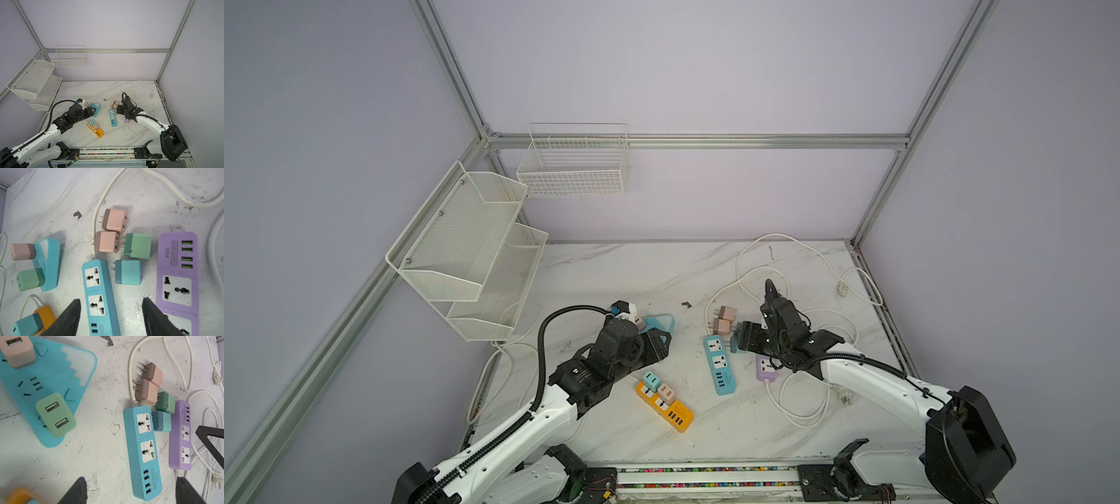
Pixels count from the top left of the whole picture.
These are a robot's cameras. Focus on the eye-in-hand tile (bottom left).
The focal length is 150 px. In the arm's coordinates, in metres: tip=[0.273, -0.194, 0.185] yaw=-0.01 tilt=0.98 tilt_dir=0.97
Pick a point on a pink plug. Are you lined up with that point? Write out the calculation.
Pink plug: at (10, 337)
Where the gripper would land if lowered vertically: (56, 466)
Error right in the picture ≈ -0.077 m
Error up in the picture ≈ 0.115 m
Picture right, in the arm's axes = (cos(yaw), sin(yaw)) = (cos(-0.01), sin(-0.01)) = (1.000, -0.010)
Picture up, in the arm's axes = (-sin(yaw), cos(yaw)) = (0.010, 1.000)
Move = error right × picture right + error up × picture up = -0.077 × (1.000, -0.010) + 0.115 × (0.010, 1.000) = (-0.076, 0.116) m
New position = tip + move = (0.273, -0.194) + (-0.076, 0.116) = (0.197, -0.078) m
Length of the move = √((-0.076)² + 0.116²) = 0.139 m
Lined up (within 0.02 m)? 0.139 ≥ 0.02, so no
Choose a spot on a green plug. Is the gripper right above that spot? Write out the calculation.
Green plug: at (56, 414)
Where the gripper would land if lowered vertically: (56, 466)
Error right in the picture ≈ -0.029 m
Error up in the picture ≈ 0.054 m
Picture right, in the arm's axes = (cos(yaw), sin(yaw)) = (cos(-0.01), sin(-0.01)) = (1.000, -0.010)
Picture up, in the arm's axes = (-sin(yaw), cos(yaw)) = (0.010, 1.000)
Move = error right × picture right + error up × picture up = -0.029 × (1.000, -0.010) + 0.054 × (0.010, 1.000) = (-0.028, 0.054) m
New position = tip + move = (0.273, -0.194) + (-0.028, 0.054) = (0.245, -0.140) m
Length of the move = √((-0.028)² + 0.054²) = 0.061 m
Lined up (within 0.02 m)? 0.061 ≥ 0.02, so no
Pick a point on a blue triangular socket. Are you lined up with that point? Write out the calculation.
Blue triangular socket: at (51, 375)
Where the gripper would land if lowered vertically: (56, 466)
Error right in the picture ≈ -0.032 m
Error up in the picture ≈ 0.108 m
Picture right, in the arm's axes = (cos(yaw), sin(yaw)) = (cos(-0.01), sin(-0.01)) = (1.000, -0.010)
Picture up, in the arm's axes = (-sin(yaw), cos(yaw)) = (0.010, 1.000)
Move = error right × picture right + error up × picture up = -0.032 × (1.000, -0.010) + 0.108 × (0.010, 1.000) = (-0.031, 0.108) m
New position = tip + move = (0.273, -0.194) + (-0.031, 0.108) = (0.242, -0.086) m
Length of the move = √((-0.031)² + 0.108²) = 0.112 m
Lined up (within 0.02 m)? 0.112 ≥ 0.02, so no
